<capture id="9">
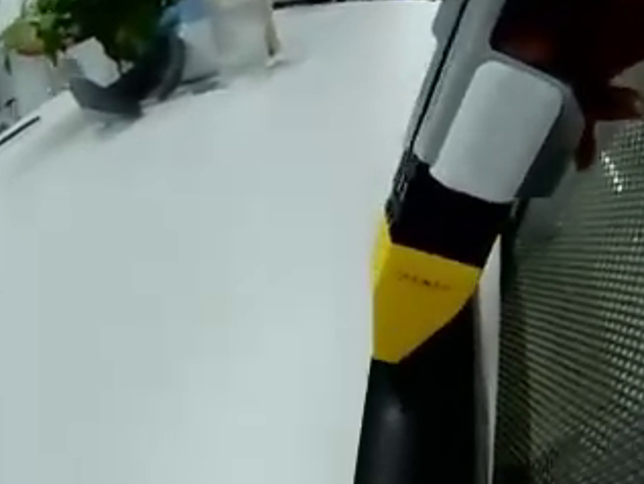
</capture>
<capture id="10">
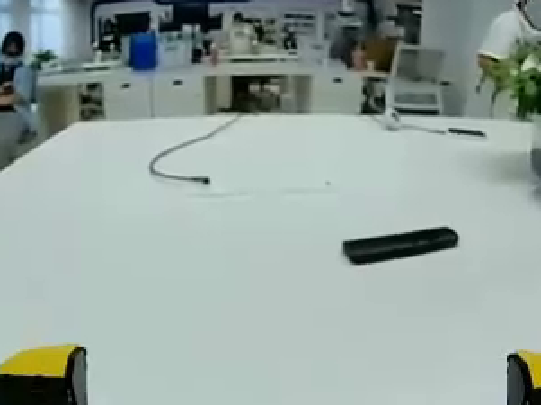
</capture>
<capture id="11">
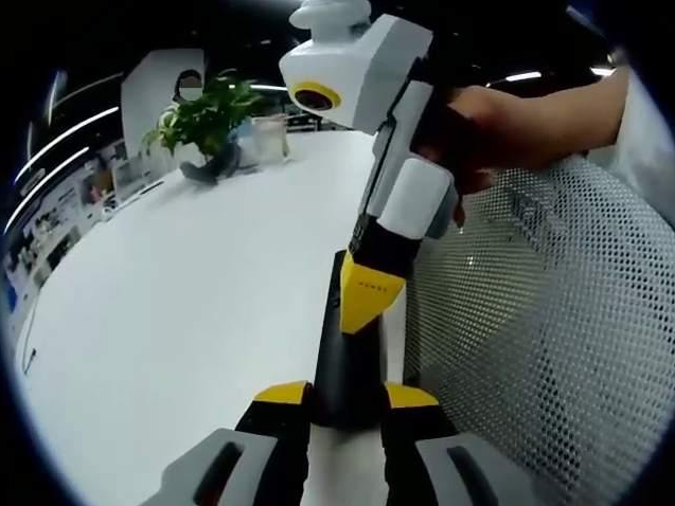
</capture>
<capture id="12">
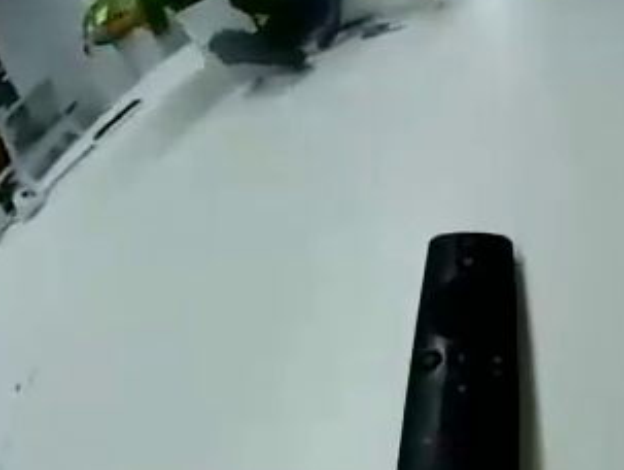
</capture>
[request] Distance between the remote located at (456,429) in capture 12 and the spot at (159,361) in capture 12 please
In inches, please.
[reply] ~7 inches
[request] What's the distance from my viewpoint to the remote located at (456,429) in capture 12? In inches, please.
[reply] ~4 inches
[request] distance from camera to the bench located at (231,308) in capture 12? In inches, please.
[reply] ~10 inches
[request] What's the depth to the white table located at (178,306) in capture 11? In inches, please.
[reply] ~7 inches
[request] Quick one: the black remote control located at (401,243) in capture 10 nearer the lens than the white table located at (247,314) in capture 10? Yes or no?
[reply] no
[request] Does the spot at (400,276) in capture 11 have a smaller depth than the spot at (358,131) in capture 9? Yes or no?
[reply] yes
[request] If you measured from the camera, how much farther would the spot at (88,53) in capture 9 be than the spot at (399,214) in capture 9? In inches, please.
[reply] ~17 inches
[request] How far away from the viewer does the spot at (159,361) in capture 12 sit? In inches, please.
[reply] ~10 inches
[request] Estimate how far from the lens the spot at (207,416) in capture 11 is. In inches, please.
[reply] ~4 inches
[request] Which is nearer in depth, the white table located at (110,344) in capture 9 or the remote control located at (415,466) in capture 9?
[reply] the remote control
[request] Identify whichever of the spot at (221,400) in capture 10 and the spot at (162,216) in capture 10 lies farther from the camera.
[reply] the spot at (162,216) in capture 10
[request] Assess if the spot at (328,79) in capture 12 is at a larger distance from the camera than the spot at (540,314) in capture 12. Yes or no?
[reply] yes
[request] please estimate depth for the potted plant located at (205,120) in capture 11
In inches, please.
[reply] ~18 inches
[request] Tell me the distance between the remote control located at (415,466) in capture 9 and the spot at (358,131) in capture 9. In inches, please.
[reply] ~12 inches
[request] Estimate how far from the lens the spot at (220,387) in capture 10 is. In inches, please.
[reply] ~11 inches
